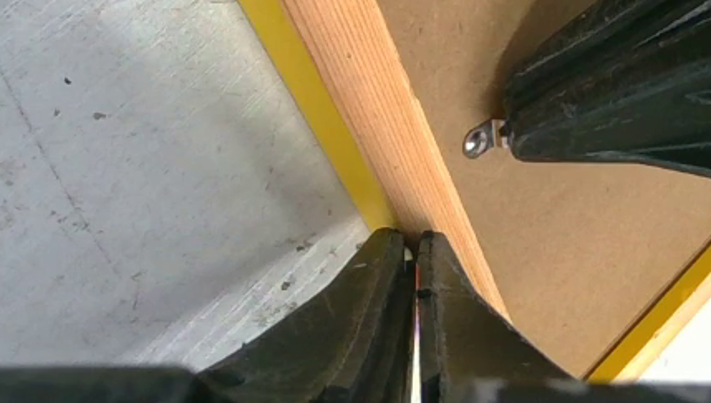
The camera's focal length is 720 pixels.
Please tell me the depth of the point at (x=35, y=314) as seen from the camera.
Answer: 13.0 centimetres
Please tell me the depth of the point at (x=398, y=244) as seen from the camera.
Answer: 13.4 centimetres
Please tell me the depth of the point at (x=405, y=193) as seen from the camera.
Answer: 13.9 centimetres
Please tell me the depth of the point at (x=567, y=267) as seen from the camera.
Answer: 20.3 centimetres
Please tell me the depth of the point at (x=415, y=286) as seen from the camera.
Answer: 13.7 centimetres
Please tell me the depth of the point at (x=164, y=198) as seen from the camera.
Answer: 13.4 centimetres
